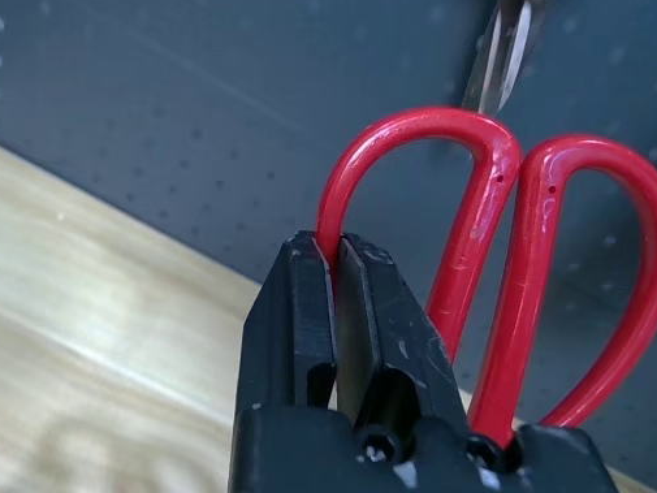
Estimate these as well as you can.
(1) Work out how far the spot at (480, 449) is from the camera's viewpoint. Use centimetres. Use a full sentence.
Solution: From where the picture was taken, the spot at (480, 449) is about 7.0 cm away.
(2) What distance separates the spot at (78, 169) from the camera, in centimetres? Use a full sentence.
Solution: The spot at (78, 169) is at a depth of 30.4 cm.
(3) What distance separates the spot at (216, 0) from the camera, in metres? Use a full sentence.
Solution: The spot at (216, 0) has a depth from the camera of 0.223 m.
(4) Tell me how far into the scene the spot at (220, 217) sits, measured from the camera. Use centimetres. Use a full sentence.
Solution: The z-distance from the camera to the spot at (220, 217) is 31.3 cm.
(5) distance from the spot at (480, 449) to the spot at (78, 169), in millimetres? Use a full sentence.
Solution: From the spot at (480, 449) to the spot at (78, 169) it is 301 mm.
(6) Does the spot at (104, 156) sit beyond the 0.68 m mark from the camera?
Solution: no
